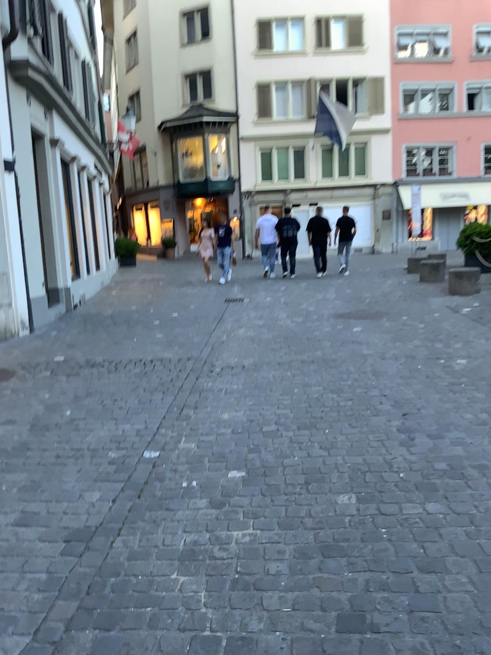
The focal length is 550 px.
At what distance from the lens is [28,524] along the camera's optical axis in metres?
2.41

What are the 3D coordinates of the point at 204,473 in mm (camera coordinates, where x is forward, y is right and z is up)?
(2814, -206, -790)

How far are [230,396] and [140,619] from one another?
2352mm

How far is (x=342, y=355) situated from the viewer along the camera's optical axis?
4.97m

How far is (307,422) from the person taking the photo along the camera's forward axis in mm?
3436

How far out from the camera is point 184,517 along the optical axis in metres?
2.39

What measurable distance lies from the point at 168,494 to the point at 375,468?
103cm

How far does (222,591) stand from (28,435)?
2075 mm

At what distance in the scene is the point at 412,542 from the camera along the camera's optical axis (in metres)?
2.07

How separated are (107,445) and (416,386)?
88.3 inches

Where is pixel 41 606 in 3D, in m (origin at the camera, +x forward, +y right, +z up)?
(1.87, -0.70, -0.98)

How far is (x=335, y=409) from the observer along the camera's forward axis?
11.9ft

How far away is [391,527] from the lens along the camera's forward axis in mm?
2184

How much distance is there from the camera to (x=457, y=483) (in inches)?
98.6

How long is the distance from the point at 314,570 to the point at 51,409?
8.53 feet

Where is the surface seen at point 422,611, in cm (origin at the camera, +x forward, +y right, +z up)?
(170, 55, -91)

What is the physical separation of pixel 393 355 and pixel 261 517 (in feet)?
9.42

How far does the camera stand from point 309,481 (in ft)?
8.65
